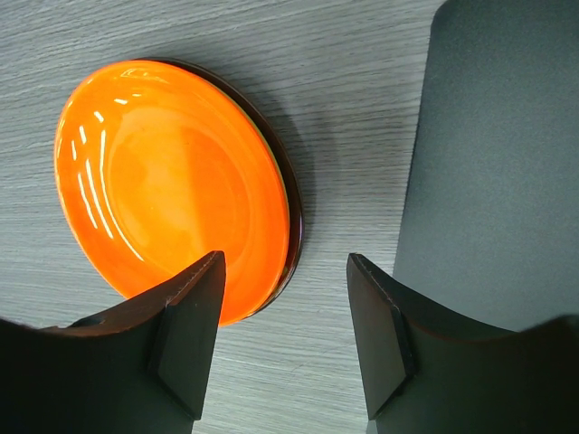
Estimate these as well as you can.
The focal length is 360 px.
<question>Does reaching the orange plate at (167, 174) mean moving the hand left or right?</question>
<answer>left</answer>
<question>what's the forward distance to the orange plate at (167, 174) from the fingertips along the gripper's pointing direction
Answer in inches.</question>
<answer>2.6 inches</answer>
